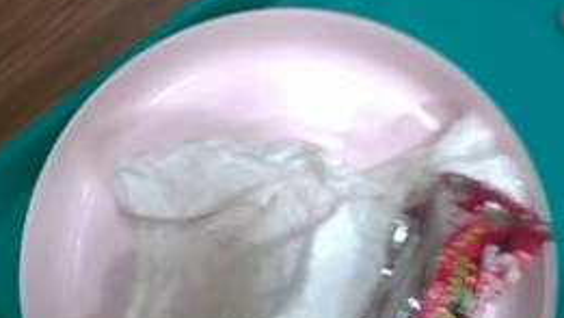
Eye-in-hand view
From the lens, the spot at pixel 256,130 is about 26.0 cm away.
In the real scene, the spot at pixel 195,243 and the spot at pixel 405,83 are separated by 9.5 cm, point to point.
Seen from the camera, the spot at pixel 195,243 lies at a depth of 25.2 cm.
